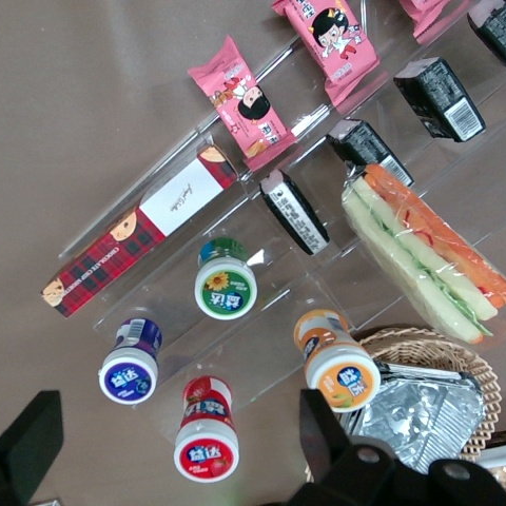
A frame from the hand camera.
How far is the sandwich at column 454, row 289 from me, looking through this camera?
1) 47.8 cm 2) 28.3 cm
2)
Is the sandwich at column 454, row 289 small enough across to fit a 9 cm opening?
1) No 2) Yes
2)
